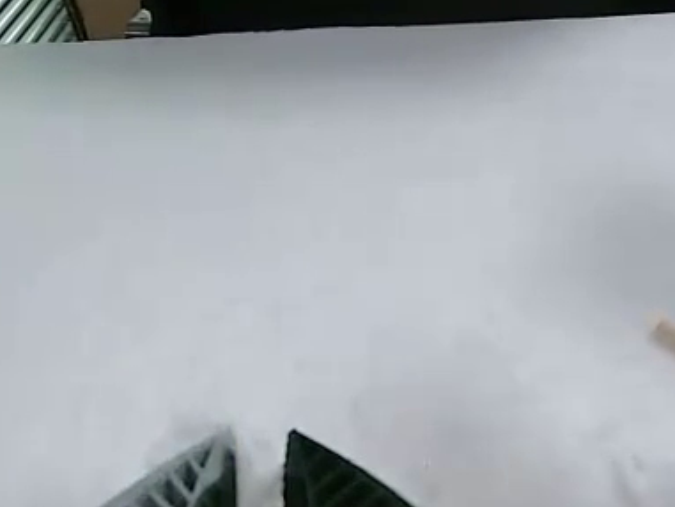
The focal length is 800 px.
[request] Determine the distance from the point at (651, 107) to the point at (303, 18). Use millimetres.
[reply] 281 mm.
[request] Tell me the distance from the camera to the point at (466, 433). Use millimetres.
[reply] 246 mm.
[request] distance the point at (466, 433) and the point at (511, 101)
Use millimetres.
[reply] 194 mm.
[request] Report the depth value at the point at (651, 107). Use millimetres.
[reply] 374 mm.
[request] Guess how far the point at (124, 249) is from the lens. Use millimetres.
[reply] 329 mm.
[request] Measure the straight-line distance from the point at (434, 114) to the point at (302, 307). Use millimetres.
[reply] 139 mm.
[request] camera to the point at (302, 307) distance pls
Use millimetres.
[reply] 294 mm.
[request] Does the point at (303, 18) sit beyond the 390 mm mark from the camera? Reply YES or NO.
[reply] YES.
